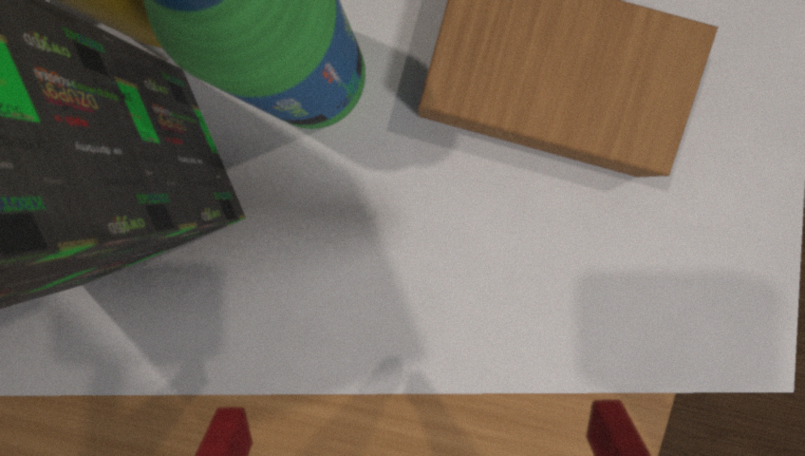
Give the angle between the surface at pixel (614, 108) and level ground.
0°.
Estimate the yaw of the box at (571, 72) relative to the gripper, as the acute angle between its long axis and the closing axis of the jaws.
17°.
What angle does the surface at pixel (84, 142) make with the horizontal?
90°.
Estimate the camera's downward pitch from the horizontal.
85°.
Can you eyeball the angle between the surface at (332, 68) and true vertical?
0°.
